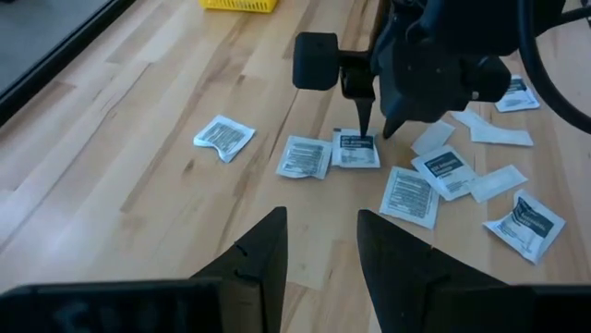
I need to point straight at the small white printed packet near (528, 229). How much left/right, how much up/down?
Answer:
The gripper is lined up with the small white printed packet near (528, 229) once it moves 19.4cm right and 8.5cm down.
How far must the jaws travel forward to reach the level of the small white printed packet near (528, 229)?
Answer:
Ignoring sideways offset, the small white printed packet near (528, 229) is ahead of the fingertips along the gripper's axis by 13.3cm.
